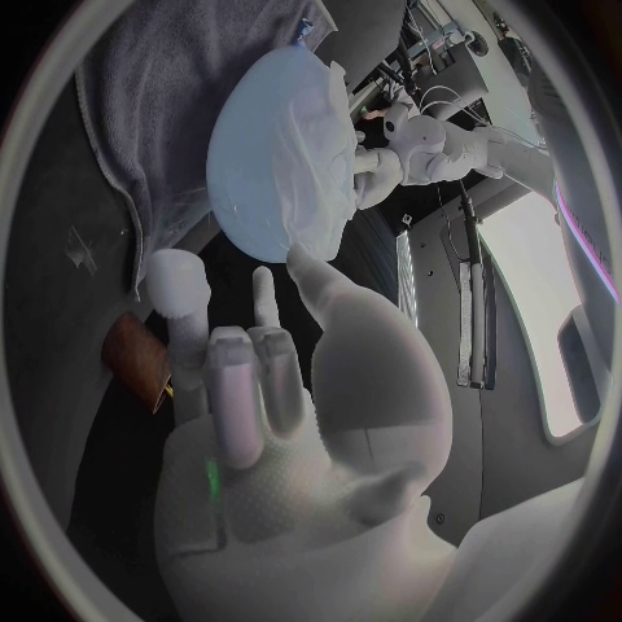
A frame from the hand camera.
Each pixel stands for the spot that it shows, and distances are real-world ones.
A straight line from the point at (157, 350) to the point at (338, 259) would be 128.0 cm long.
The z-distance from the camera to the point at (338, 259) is 133.5 cm.
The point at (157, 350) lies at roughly 20.7 cm from the camera.
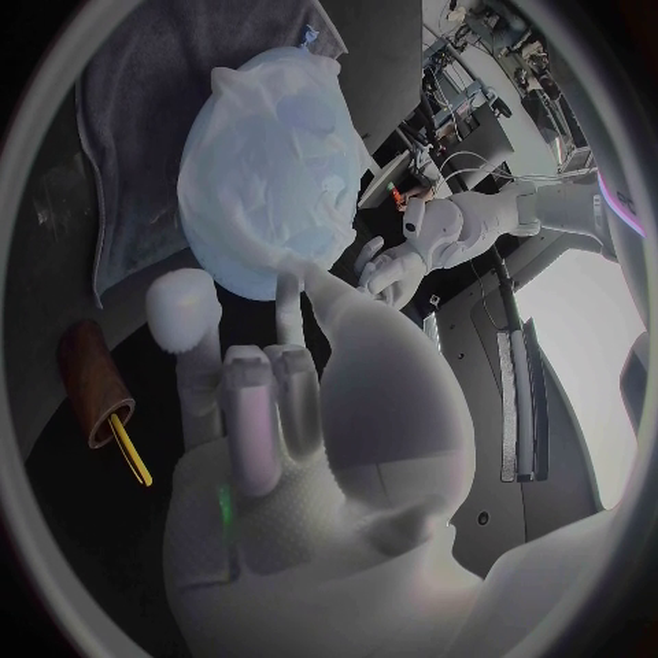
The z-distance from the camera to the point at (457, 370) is 167.8 cm.
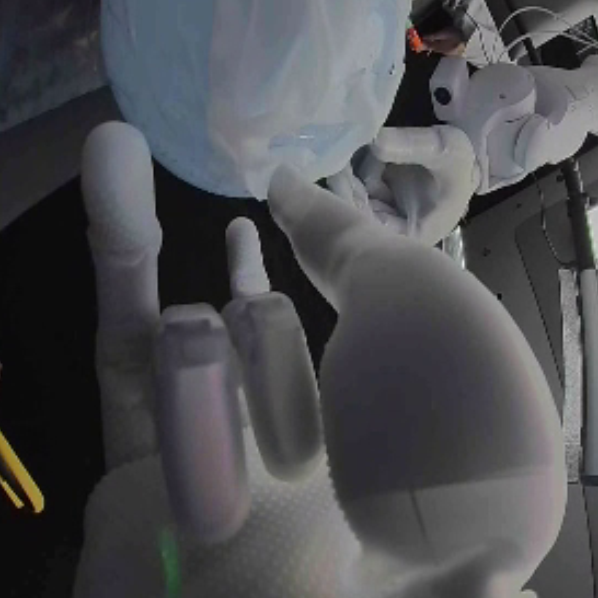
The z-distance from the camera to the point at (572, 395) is 39.8 cm.
